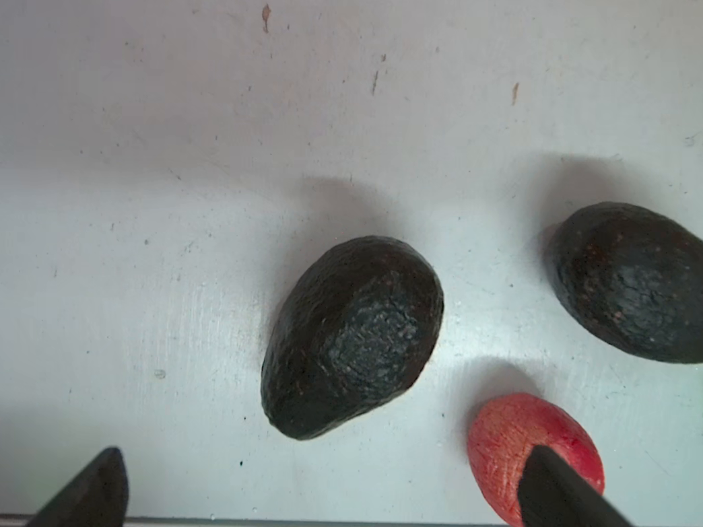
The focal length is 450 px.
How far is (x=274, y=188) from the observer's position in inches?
8.24

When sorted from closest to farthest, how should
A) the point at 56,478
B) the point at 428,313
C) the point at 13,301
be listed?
the point at 428,313
the point at 13,301
the point at 56,478

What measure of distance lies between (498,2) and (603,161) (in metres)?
0.090

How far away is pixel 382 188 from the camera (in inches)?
8.55

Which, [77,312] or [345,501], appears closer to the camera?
[77,312]

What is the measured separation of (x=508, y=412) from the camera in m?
0.228

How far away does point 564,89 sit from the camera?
0.220 m

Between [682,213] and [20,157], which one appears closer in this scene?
[20,157]

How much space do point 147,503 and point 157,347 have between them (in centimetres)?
7.9

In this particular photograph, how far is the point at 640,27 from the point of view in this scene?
0.219 metres

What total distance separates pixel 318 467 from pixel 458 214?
142 millimetres

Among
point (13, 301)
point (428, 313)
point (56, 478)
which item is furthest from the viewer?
point (56, 478)

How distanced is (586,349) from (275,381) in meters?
0.169

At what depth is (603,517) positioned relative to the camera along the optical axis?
78mm

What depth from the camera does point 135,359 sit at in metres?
0.217

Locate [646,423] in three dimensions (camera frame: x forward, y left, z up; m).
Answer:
(0.271, -0.161, -0.081)

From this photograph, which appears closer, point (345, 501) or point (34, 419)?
point (34, 419)

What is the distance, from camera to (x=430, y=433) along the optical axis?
0.252m

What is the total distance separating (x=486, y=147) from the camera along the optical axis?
0.723ft

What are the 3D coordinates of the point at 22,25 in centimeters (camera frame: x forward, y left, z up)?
(17.6, 14.2, 9.6)

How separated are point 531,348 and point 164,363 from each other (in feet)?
0.615

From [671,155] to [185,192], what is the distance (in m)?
0.240

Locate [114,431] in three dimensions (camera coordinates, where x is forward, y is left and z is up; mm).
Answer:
(224, 118, -77)
